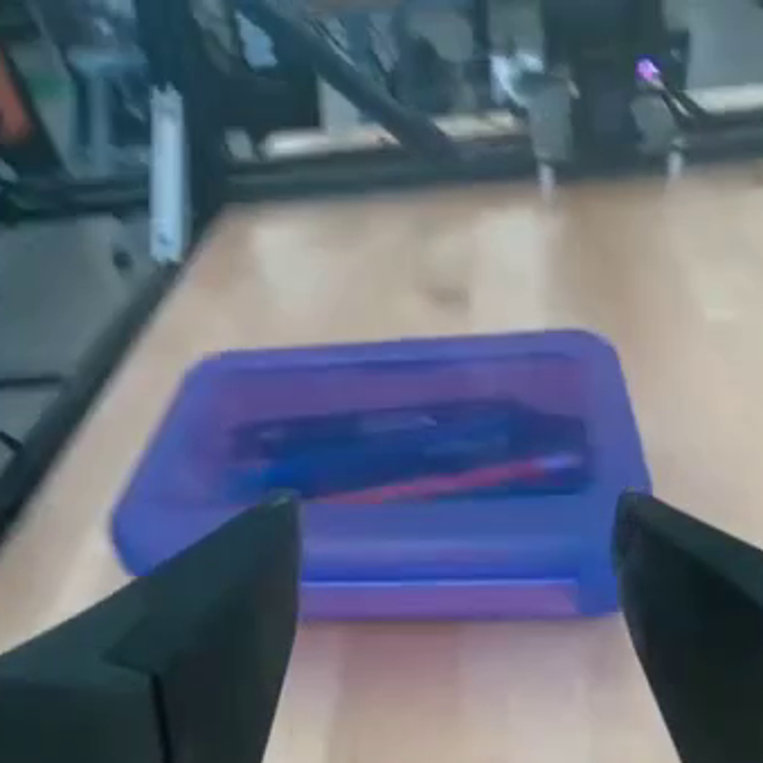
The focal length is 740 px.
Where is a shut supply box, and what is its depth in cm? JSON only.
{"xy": [379, 579], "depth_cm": 25.8}
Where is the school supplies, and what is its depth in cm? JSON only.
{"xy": [424, 460], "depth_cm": 35.5}
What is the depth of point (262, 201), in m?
0.677
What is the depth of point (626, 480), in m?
0.261
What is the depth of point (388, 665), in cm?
28.4
